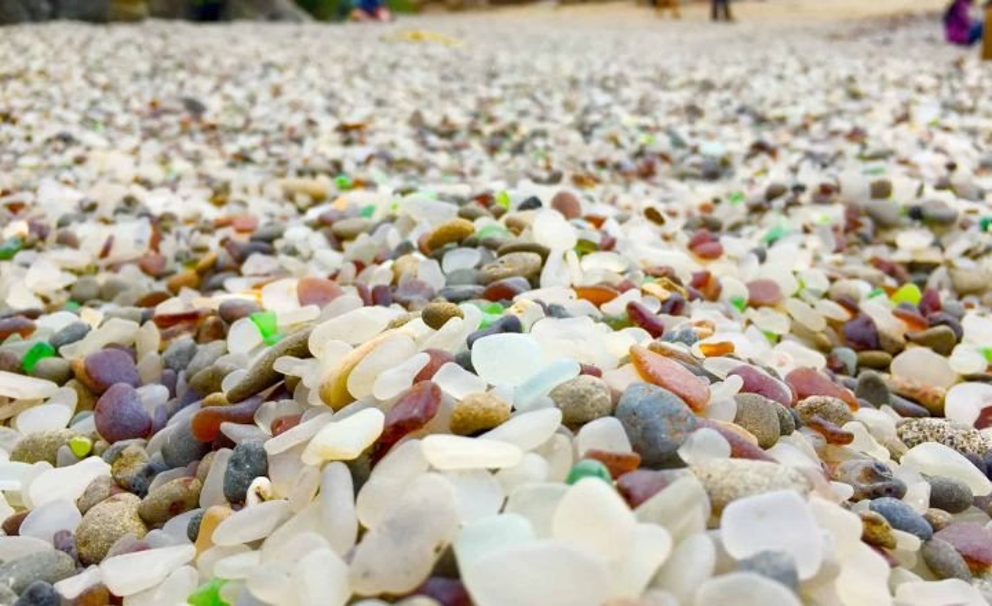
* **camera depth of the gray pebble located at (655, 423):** 24.7 cm
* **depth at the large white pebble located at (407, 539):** 22.3 cm
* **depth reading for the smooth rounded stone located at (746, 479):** 23.3 cm
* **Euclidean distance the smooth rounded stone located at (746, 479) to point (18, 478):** 16.3 cm
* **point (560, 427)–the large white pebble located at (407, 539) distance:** 4.0 cm
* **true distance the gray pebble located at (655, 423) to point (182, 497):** 9.9 cm
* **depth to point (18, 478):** 30.1 cm
